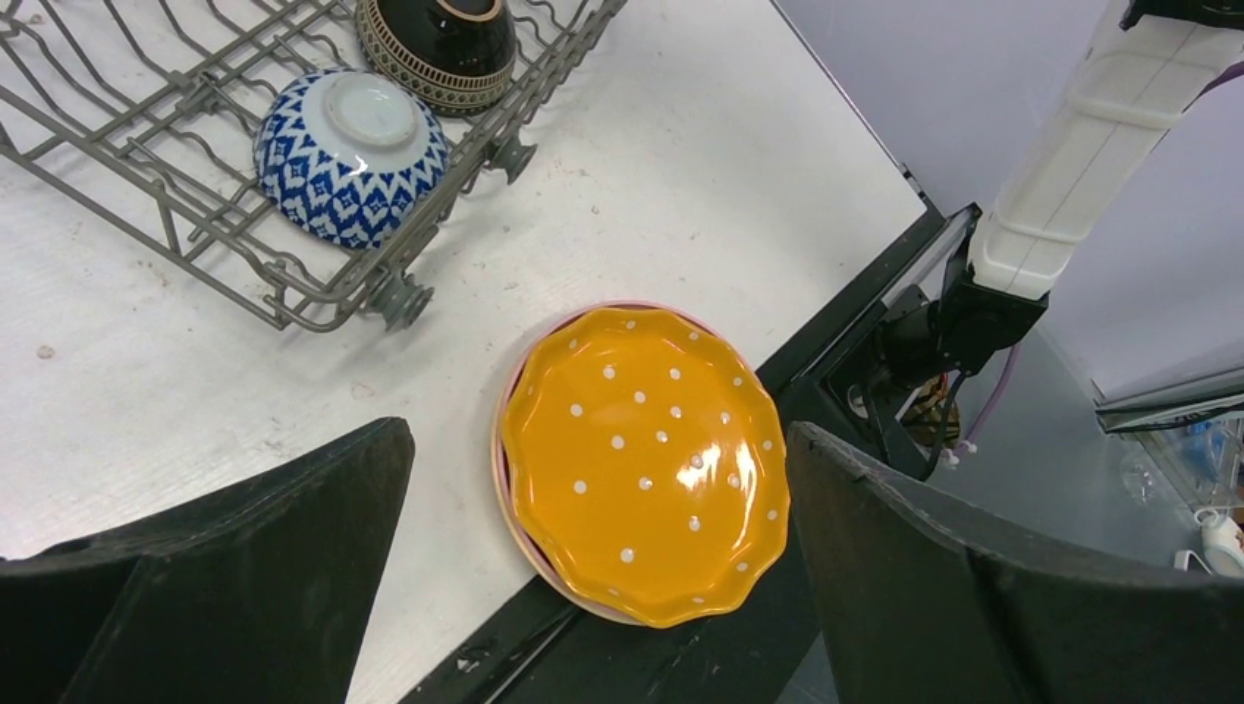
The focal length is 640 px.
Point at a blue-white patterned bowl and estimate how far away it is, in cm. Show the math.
Pixel: (351, 154)
Edge pixels: (286, 216), (404, 89)
Size in the image = sqrt((404 - 286)**2 + (216 - 89)**2) = 173 px
Actual size ~ 10.1 cm
Depth = focal length * actual size / size in the image = 640 * 10.1 / 173 = 37.4 cm
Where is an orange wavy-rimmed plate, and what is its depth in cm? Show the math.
Pixel: (641, 429)
Edge pixels: (620, 308), (673, 623)
Size in the image = sqrt((673 - 620)**2 + (623 - 308)**2) = 319 px
Actual size ~ 19.3 cm
Depth = focal length * actual size / size in the image = 640 * 19.3 / 319 = 38.7 cm
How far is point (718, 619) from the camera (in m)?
0.414
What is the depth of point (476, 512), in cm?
36.8
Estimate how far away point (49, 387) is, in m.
0.296
